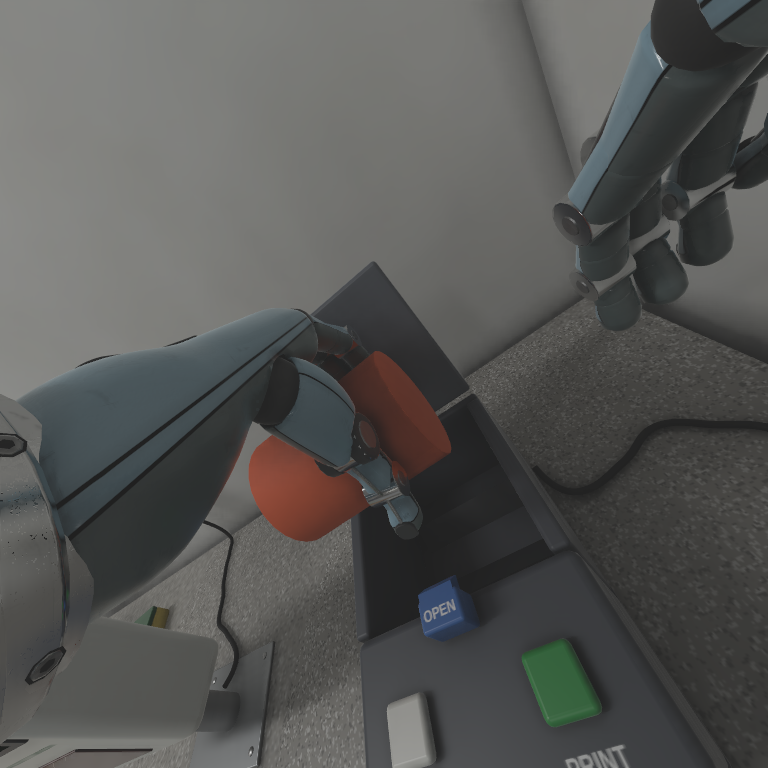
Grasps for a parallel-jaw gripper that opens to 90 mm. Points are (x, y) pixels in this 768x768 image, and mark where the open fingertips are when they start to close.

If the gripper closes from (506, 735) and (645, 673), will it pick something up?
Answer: Yes

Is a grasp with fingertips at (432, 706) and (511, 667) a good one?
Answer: No

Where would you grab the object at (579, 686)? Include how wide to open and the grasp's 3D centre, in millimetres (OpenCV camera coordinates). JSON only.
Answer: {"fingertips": [[514, 699], [612, 663]], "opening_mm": 46, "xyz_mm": [77, 130, 133]}

